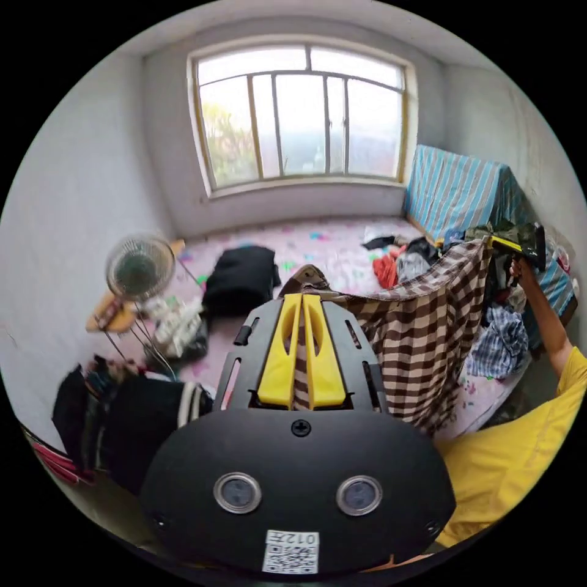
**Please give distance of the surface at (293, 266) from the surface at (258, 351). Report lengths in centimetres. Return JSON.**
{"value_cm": 134.1}

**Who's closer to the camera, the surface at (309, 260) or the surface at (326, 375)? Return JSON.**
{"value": "surface at (326, 375)"}

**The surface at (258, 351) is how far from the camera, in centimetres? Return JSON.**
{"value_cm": 8.0}

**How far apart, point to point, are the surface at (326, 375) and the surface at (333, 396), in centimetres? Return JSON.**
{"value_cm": 1.0}

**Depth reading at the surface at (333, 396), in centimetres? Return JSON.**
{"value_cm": 6.3}

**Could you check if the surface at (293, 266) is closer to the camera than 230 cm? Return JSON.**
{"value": true}

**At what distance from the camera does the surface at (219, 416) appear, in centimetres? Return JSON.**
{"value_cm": 4.8}

